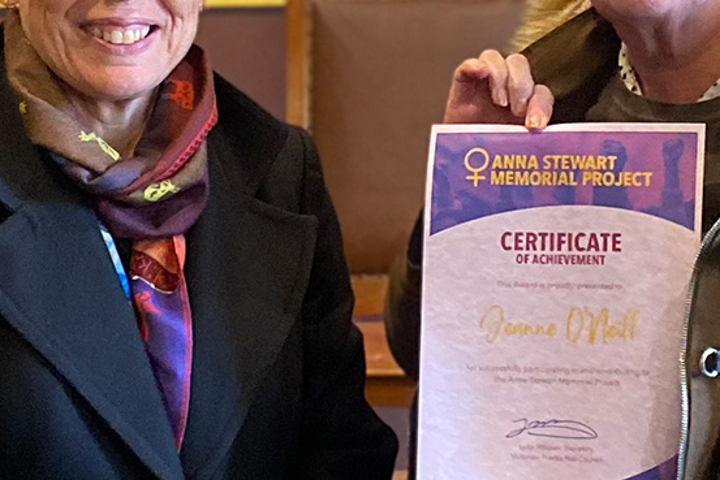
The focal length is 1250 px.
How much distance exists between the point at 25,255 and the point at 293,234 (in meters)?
0.26

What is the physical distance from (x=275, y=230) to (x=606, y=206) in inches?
13.6

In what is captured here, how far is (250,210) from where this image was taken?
50.2 inches

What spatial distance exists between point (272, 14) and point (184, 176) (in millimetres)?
1471

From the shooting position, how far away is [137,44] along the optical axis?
3.88 feet

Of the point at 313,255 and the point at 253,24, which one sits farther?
the point at 253,24

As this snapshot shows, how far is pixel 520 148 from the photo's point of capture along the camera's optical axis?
1158mm

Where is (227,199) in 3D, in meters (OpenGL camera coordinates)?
(-0.13, 0.04, -1.27)

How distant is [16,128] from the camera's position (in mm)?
1208

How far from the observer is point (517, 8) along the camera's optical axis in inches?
94.2

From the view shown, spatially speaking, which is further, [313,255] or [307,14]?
[307,14]

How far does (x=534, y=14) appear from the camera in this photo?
4.66 ft

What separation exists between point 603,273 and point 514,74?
9.5 inches

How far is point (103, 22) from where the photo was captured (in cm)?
117

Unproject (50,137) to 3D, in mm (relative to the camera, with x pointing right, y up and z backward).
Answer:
(-284, 96, -1184)

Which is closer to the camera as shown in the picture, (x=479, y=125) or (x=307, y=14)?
(x=479, y=125)

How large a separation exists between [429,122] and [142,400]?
1335 millimetres

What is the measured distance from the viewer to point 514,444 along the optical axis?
1.14m

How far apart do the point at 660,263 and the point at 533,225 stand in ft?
0.40

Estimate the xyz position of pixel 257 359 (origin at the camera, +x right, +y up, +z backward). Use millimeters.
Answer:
(-97, -114, -1220)

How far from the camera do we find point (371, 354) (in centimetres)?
196
